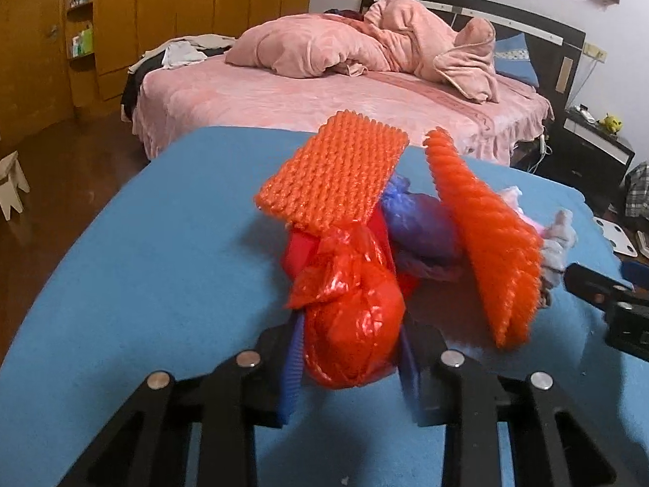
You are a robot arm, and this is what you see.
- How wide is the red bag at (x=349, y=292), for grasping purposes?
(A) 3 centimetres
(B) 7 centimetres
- A
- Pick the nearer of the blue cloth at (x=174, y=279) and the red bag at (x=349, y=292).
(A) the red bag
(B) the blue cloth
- A
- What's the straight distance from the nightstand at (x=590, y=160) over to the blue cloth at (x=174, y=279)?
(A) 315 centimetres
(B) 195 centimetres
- B
